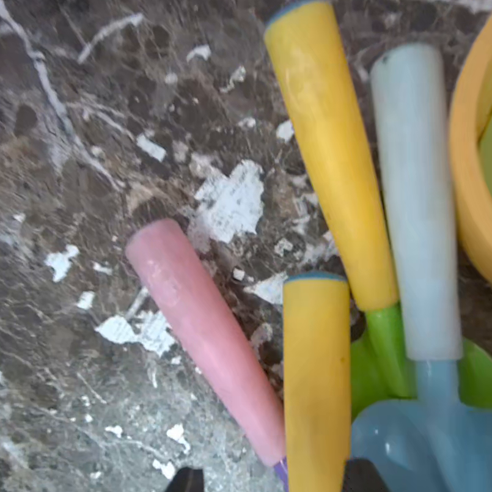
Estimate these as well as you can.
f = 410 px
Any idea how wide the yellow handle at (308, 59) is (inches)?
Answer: 0.9 in
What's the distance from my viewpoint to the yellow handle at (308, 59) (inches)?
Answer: 5.3 in
